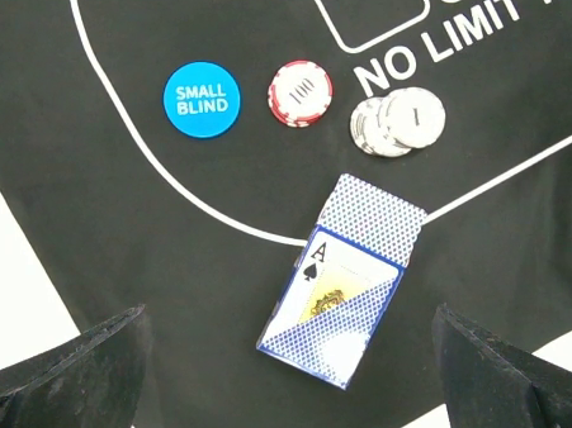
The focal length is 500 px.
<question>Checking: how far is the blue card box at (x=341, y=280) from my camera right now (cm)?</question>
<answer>32.4cm</answer>
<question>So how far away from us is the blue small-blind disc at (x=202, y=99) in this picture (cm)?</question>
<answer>33.2cm</answer>
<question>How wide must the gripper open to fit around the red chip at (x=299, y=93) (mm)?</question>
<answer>45mm</answer>
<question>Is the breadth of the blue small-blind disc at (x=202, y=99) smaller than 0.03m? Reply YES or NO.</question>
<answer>NO</answer>
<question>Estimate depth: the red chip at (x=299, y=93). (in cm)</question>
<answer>33.0cm</answer>
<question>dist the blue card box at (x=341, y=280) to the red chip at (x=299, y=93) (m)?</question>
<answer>0.128m</answer>
